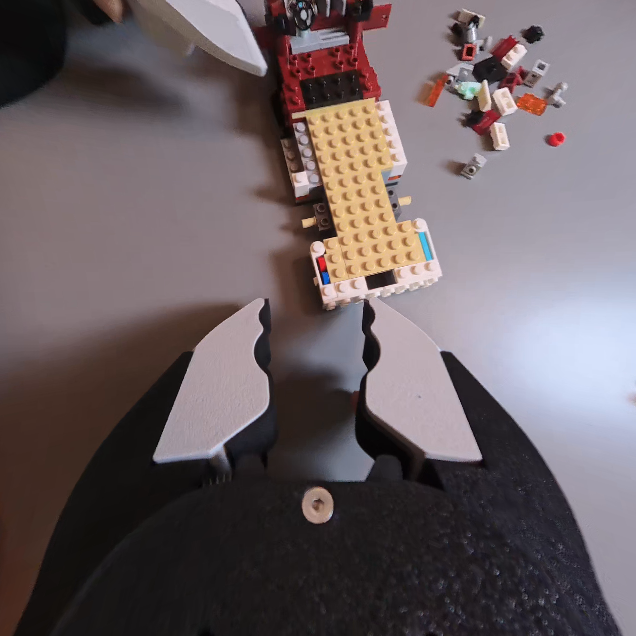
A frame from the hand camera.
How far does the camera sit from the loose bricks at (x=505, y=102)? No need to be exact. about 17 cm
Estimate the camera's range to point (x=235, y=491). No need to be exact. about 5 cm
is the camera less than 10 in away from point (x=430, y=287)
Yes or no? yes
